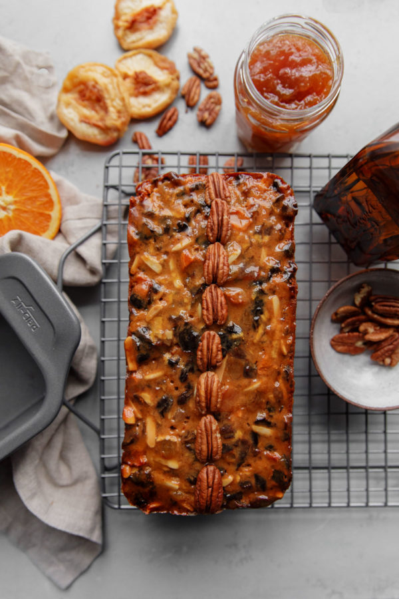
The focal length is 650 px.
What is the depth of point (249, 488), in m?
0.41
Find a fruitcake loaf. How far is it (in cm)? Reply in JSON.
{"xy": [209, 343], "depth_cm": 40.0}
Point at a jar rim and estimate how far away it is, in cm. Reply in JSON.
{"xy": [315, 36], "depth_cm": 43.2}
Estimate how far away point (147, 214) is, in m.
0.41
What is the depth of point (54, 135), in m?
0.48
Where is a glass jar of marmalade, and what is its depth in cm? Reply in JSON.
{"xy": [286, 82], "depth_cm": 42.1}
